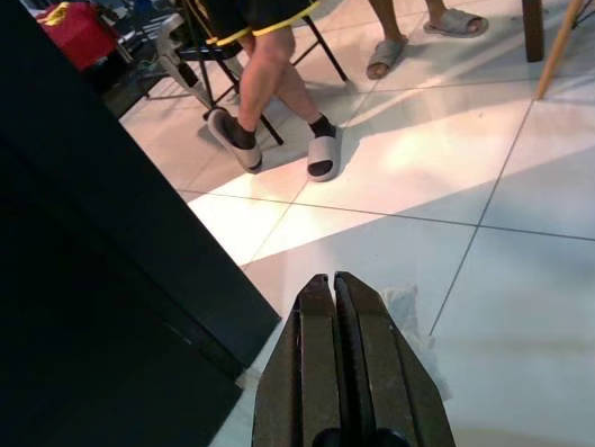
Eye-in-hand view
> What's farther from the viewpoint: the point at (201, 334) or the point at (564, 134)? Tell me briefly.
the point at (564, 134)
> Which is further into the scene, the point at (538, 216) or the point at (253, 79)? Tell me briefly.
Farther: the point at (253, 79)
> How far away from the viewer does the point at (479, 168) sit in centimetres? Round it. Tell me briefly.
Around 112 cm.
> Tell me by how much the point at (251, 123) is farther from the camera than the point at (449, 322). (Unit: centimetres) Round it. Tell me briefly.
45 cm more distance.
